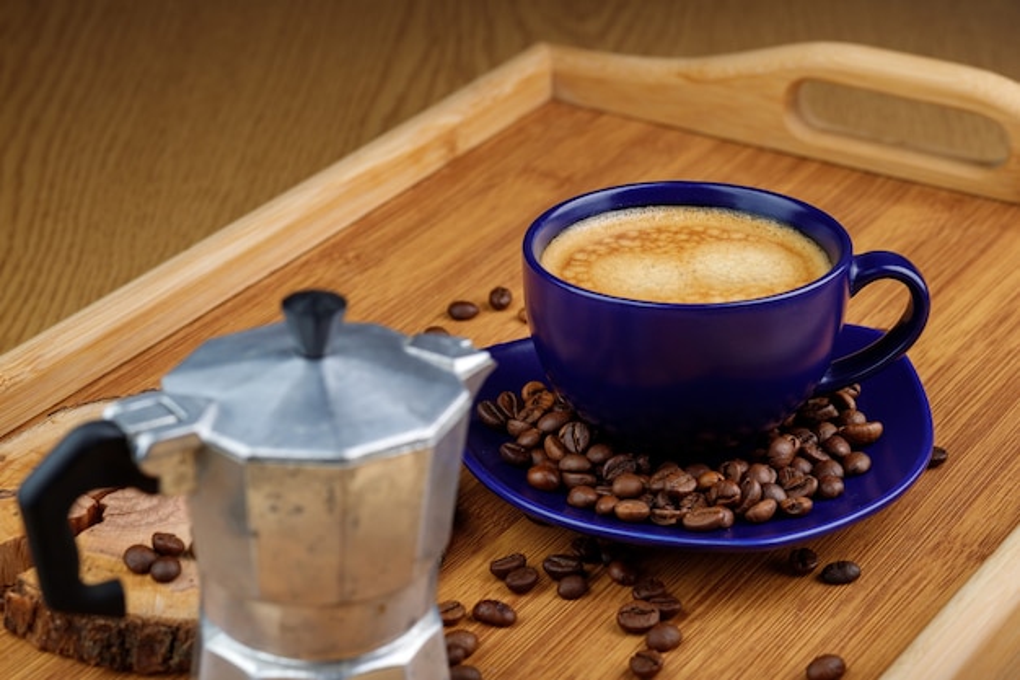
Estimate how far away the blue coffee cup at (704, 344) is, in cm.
79.1
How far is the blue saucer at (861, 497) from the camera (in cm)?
80.9
